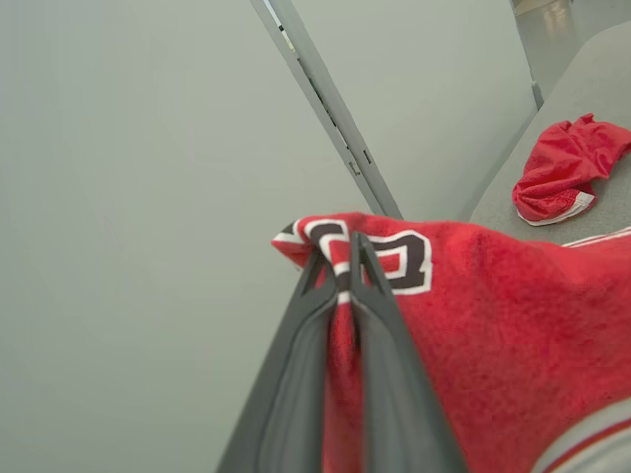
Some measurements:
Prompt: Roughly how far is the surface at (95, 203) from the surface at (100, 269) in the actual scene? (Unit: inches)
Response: approx 3.7 in

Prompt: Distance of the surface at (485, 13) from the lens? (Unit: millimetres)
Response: Around 1061 mm.

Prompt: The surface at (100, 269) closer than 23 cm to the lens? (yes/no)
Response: No

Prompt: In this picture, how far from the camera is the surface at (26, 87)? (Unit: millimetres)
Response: About 438 mm.

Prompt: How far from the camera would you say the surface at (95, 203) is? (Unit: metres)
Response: About 0.495 m from the camera.

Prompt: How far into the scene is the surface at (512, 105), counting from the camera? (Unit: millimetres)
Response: 1190 mm from the camera.

